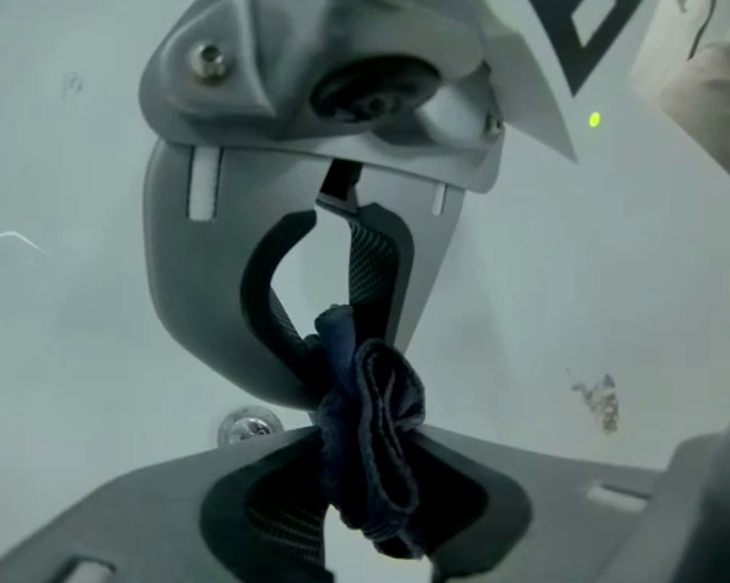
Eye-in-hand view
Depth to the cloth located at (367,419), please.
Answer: 68 mm
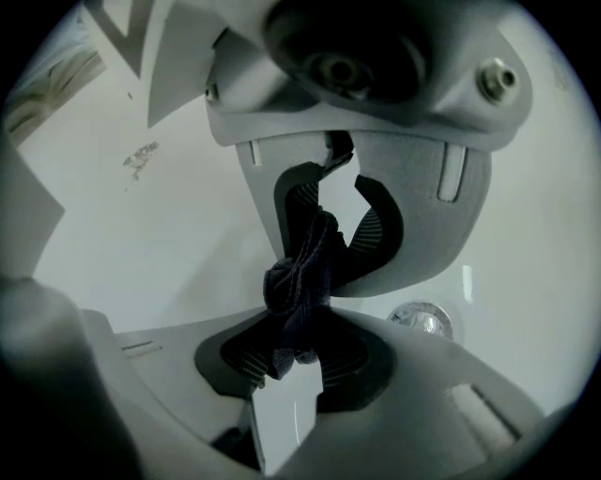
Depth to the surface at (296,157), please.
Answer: 62 mm
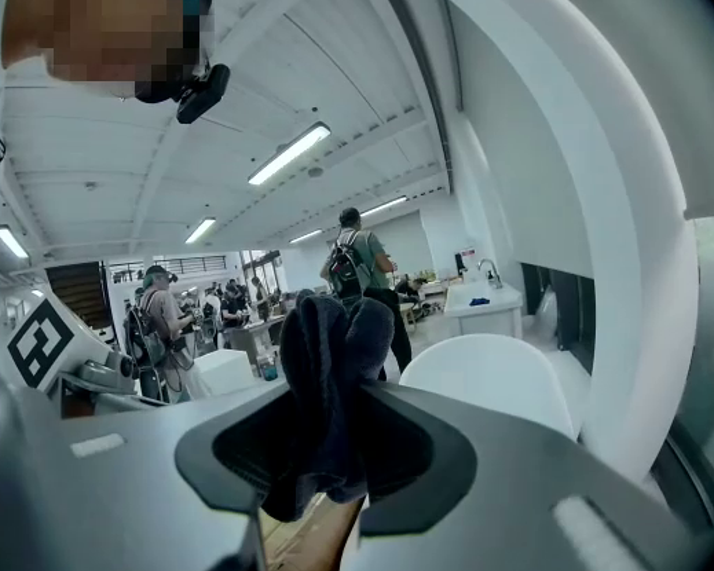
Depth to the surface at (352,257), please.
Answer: 1675 mm
